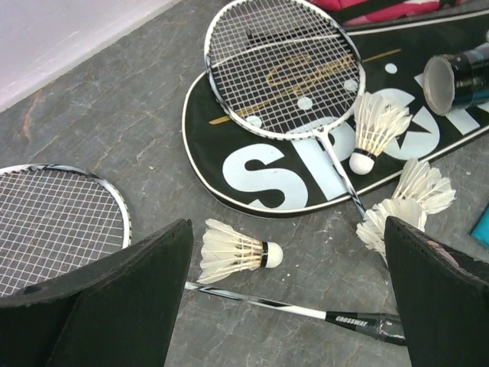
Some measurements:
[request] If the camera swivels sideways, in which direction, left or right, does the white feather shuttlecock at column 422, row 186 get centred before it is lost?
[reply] right
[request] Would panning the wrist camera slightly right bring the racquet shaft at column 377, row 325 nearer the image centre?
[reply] yes
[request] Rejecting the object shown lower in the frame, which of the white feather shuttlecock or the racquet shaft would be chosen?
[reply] the white feather shuttlecock
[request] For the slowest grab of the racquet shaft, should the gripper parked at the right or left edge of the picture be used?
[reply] left
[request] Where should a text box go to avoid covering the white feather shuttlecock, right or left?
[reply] left
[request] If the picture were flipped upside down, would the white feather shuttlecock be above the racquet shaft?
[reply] no
